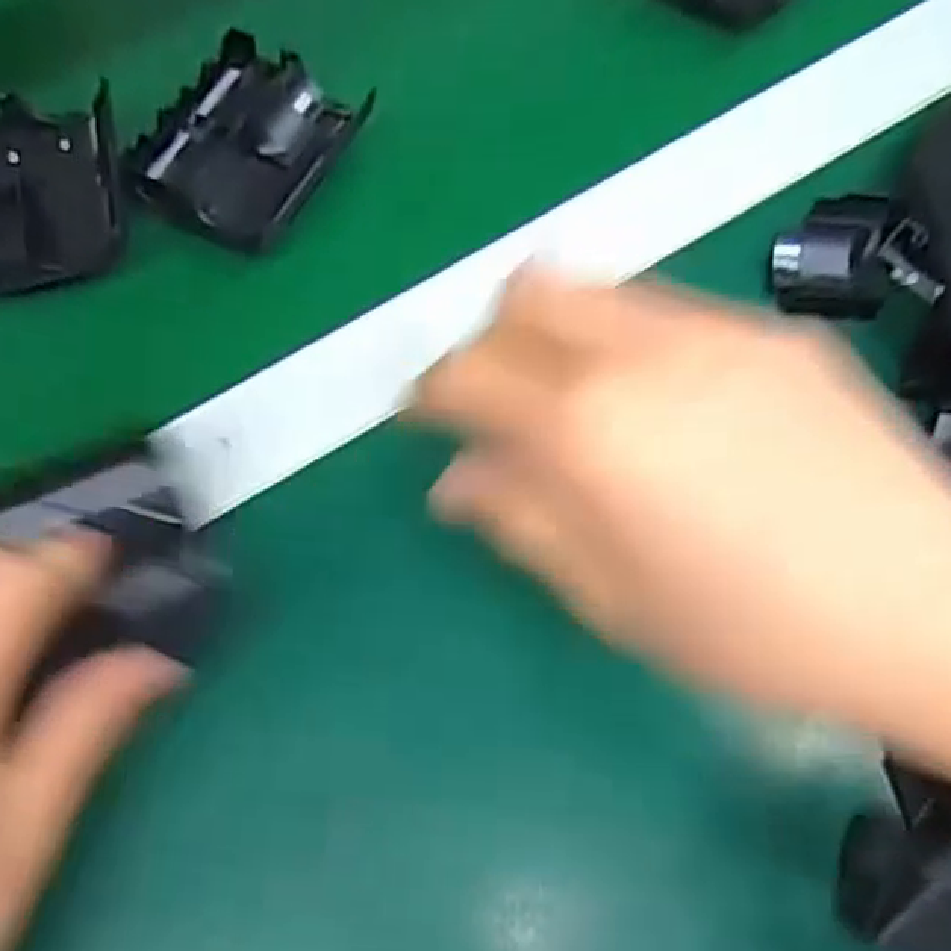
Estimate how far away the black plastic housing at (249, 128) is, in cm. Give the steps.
Edge pixels: (298, 54), (172, 222)
Physical size ≈ 8.1 cm
Apparent size = √((298 − 172)² + (222 − 54)²) = 210 px
Focal length ≈ 1060 px
Distance = focal length × physical size ÷ apparent size = 1060 × 8.1 ÷ 210 = 40.9 cm
